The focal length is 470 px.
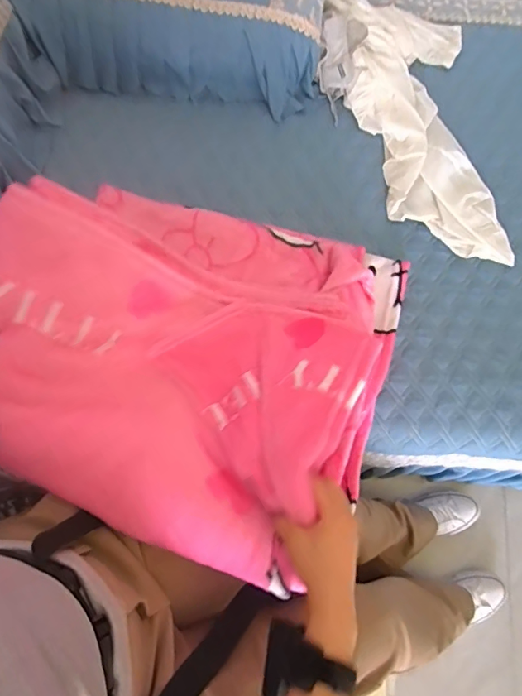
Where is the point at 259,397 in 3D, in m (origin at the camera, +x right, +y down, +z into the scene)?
(-0.003, 0.058, 0.542)

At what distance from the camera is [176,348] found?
23.24 inches

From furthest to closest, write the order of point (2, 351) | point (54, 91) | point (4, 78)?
point (54, 91) > point (4, 78) > point (2, 351)

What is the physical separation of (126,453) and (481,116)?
3.003ft

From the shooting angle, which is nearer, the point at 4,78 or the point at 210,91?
the point at 4,78

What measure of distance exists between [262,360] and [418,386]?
302 millimetres

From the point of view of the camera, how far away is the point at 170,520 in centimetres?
49.2

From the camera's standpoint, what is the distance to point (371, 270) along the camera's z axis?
0.79 metres

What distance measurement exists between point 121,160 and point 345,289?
49.3 cm

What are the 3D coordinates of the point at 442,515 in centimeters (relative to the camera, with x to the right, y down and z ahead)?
(38.6, 36.1, 102.4)

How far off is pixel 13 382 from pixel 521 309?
0.79 metres

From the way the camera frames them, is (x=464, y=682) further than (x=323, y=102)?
Yes

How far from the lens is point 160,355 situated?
57.9 centimetres

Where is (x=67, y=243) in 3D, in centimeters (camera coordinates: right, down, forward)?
(-22.6, -12.1, 53.1)

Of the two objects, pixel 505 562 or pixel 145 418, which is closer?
pixel 145 418

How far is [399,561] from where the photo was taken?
0.93 m

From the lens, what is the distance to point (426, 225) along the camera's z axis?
0.83 metres

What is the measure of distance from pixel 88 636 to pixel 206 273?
1.641 feet

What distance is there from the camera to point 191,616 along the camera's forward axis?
1.776ft

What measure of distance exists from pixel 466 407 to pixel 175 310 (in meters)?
0.48

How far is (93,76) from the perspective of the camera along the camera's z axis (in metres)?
0.87

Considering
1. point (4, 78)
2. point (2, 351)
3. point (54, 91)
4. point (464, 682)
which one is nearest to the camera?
point (2, 351)

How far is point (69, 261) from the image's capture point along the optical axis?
53.3 cm
